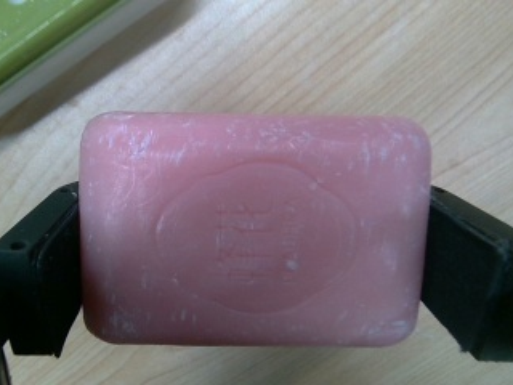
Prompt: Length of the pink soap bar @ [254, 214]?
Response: 7.3 cm.

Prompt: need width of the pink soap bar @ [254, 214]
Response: 4.8 cm.

